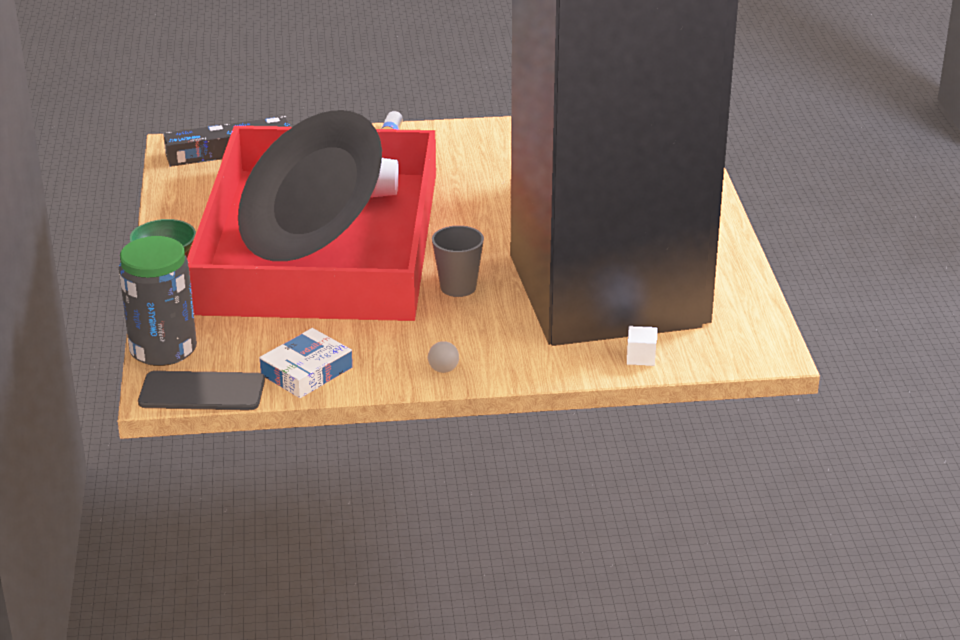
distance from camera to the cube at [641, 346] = 7.5 feet
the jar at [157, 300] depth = 7.3 feet
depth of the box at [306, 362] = 7.4 feet
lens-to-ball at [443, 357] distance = 7.4 feet
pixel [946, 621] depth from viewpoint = 9.4 feet
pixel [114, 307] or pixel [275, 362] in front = Pixel [275, 362]
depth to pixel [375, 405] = 7.3 feet
